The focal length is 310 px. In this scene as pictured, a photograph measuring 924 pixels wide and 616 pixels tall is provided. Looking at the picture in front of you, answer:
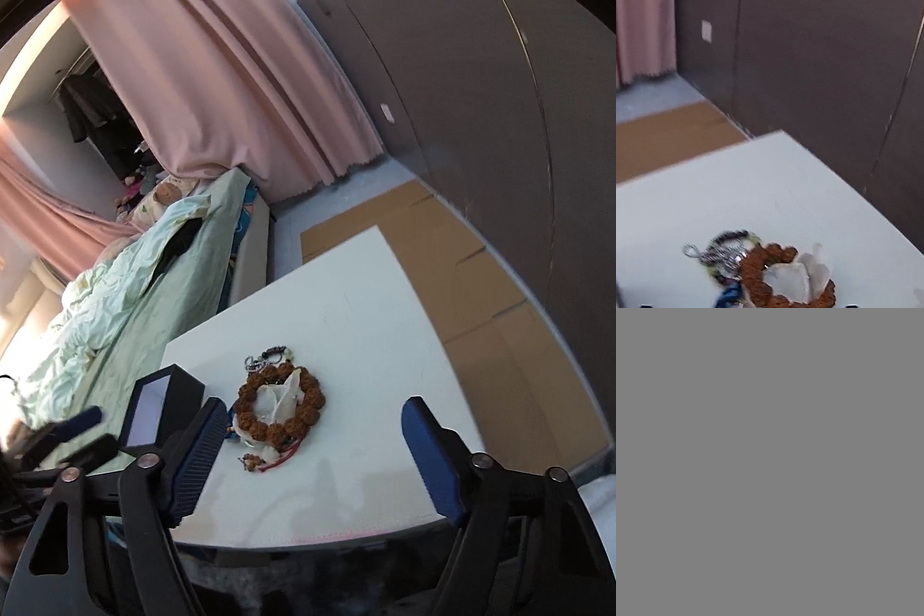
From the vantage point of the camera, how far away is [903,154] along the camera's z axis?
0.704 metres

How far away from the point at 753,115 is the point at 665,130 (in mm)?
399

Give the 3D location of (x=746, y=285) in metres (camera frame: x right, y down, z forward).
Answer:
(-0.019, 0.106, 0.231)

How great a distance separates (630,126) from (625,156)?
0.840 feet

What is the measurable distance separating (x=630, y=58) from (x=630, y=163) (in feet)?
2.498

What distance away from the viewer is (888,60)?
67.6 centimetres

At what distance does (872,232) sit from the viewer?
332 mm

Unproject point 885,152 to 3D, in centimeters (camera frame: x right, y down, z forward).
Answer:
(29.4, -1.5, 74.9)

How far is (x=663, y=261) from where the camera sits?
272 millimetres

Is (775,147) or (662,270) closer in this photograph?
(662,270)

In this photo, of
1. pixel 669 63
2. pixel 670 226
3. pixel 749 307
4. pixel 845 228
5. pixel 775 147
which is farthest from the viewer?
pixel 669 63

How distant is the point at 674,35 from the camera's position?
1608 millimetres

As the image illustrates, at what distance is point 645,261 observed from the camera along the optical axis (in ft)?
0.881

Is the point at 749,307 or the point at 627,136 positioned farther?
the point at 627,136

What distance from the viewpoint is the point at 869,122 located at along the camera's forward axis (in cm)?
77.4

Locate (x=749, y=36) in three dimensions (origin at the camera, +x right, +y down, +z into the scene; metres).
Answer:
(-0.067, -0.456, 1.112)

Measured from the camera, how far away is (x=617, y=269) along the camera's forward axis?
0.839ft

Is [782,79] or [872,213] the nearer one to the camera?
[872,213]

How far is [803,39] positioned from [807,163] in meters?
0.598

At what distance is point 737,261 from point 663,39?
1624mm

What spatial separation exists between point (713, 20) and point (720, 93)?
0.364m

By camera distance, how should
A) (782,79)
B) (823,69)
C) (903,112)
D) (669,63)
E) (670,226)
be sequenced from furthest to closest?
1. (669,63)
2. (782,79)
3. (823,69)
4. (903,112)
5. (670,226)

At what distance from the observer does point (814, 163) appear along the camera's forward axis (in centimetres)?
42.4
